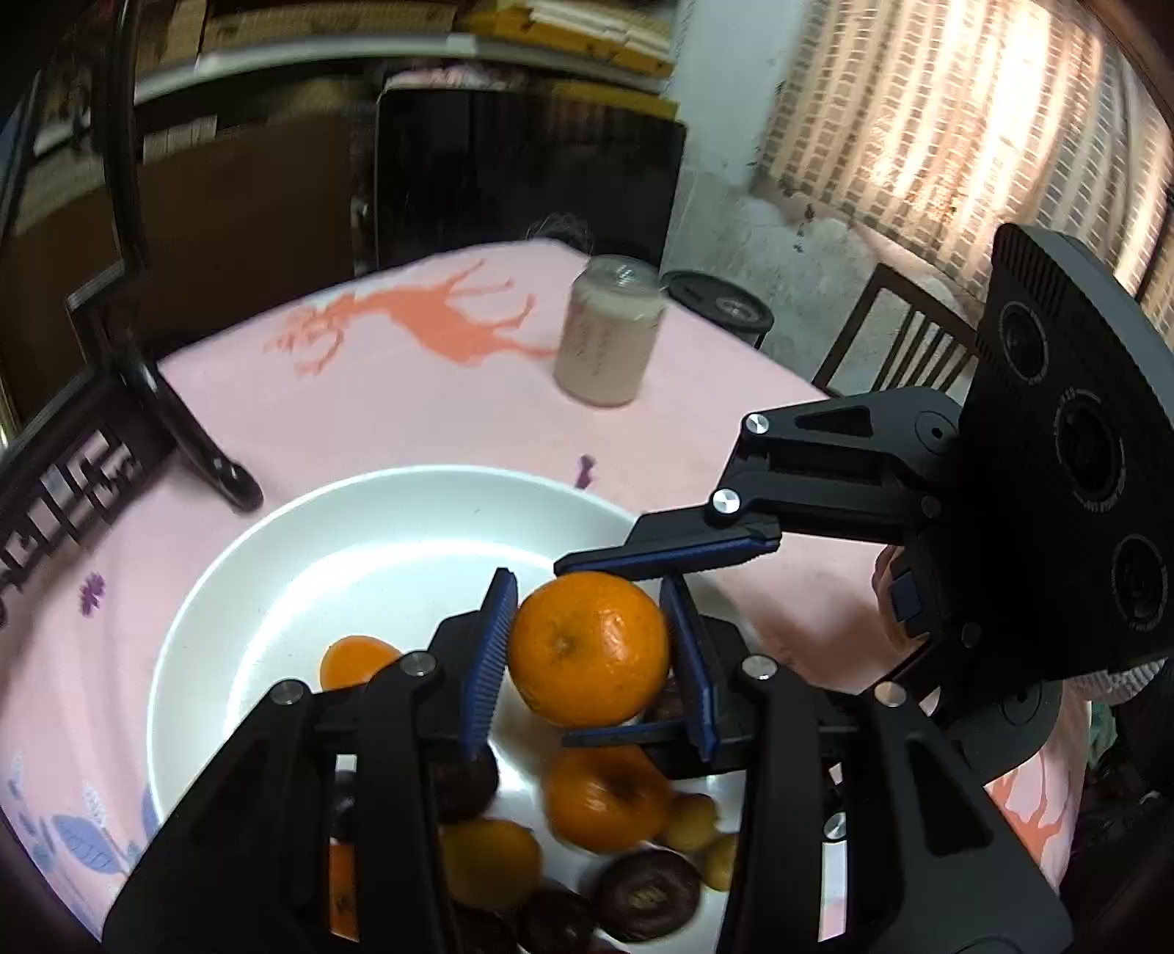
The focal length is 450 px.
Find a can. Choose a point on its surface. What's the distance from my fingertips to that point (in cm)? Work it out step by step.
Where the fingertips would meet: at (586, 583), depth ≈ 13.1 cm
Can: at (617, 303), depth ≈ 26.2 cm
Ahead = object depth − fingertip depth = 26.2 − 13.1 = 13.1 cm
Right of the fingertips ≈ 1.9 cm
Down from the fingertips ≈ -13.4 cm
Total distance = √(ahead² + right² + down²) = √(13.1² + 1.9² + (-13.4)²) = 18.8 cm
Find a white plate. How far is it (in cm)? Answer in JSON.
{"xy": [385, 555], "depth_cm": 18.7}
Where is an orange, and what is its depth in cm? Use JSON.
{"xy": [588, 637], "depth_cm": 9.3}
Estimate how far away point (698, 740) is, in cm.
7.1
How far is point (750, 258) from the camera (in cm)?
132.7
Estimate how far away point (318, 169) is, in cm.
61.4
